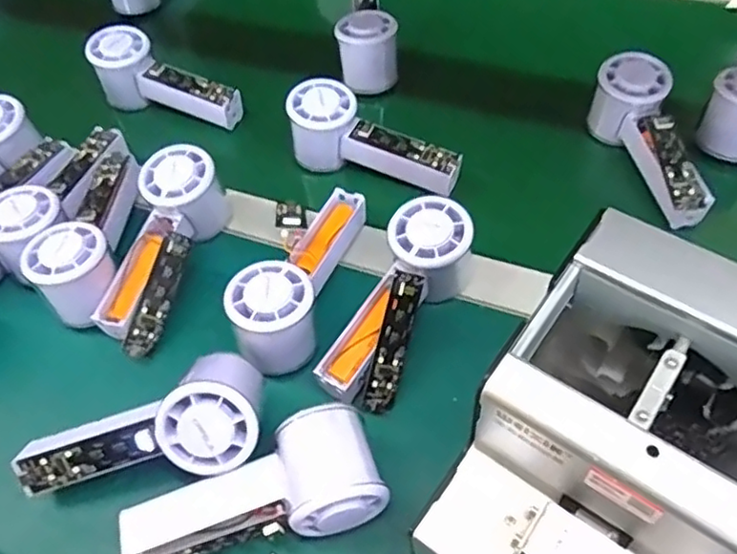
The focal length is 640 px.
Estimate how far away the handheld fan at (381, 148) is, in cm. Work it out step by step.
Edges: (290, 124), (462, 156)
Physical span ≈ 14.5 cm
Apparent span = √((462 − 290)² + (156 − 124)²) = 175 px
Distance = focal length × physical span / apparent span = 640 × 14.5 / 175 = 53.0 cm
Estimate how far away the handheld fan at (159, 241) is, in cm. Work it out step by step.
Edges: (200, 147), (132, 357)
Physical span ≈ 16.8 cm
Apparent span = √((200 − 132)² + (357 − 147)²) = 221 px
Distance = focal length × physical span / apparent span = 640 × 16.8 / 221 = 48.7 cm
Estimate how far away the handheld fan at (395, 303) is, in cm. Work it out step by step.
Edges: (450, 198), (347, 403)
Physical span ≈ 15.5 cm
Apparent span = √((450 − 347)² + (403 − 198)²) = 229 px
Distance = focal length × physical span / apparent span = 640 × 15.5 / 229 = 43.3 cm
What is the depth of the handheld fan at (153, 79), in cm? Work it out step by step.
Edges: (88, 38), (234, 129)
Physical span ≈ 16.4 cm
Apparent span = √((234 − 88)² + (129 − 38)²) = 172 px
Distance = focal length × physical span / apparent span = 640 × 16.4 / 172 = 61.0 cm
